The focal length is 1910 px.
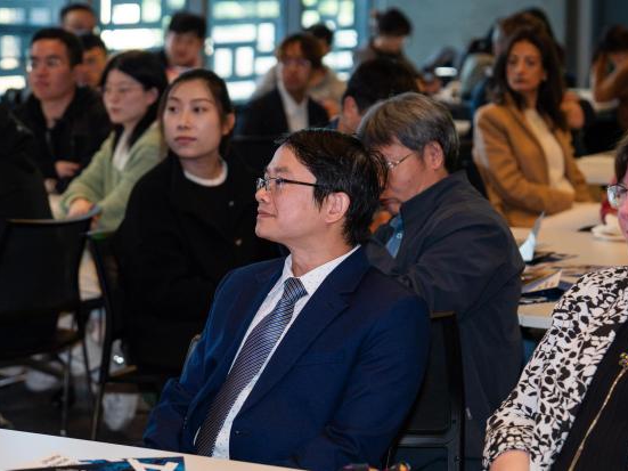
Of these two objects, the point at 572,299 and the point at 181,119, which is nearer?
the point at 572,299

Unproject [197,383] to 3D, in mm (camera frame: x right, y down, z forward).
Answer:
(-244, 311, 3999)

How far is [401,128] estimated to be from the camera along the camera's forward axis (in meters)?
4.98

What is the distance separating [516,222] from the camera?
8059mm

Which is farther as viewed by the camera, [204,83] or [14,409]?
[14,409]

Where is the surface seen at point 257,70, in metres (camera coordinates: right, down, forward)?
(-0.56, -1.61, 18.62)

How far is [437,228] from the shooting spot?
15.5 feet

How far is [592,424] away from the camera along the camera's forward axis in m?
3.40

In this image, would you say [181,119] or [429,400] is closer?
[429,400]

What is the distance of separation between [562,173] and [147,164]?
6.57ft

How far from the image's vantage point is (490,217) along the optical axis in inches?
185

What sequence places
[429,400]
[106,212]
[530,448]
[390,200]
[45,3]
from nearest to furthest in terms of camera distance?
1. [530,448]
2. [429,400]
3. [390,200]
4. [106,212]
5. [45,3]

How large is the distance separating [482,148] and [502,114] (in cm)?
17

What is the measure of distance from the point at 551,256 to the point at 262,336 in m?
2.36

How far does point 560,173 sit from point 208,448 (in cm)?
491

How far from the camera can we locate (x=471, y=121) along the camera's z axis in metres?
14.5

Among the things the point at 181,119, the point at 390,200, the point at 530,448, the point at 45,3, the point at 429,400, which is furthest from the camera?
the point at 45,3

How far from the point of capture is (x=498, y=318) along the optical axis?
4607 mm

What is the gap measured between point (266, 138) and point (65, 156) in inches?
40.1

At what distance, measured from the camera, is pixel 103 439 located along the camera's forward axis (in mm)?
7166

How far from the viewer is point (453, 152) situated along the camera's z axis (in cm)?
505

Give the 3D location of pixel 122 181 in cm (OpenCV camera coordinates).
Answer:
(-76, -21, 757)

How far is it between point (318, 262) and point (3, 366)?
4842 mm
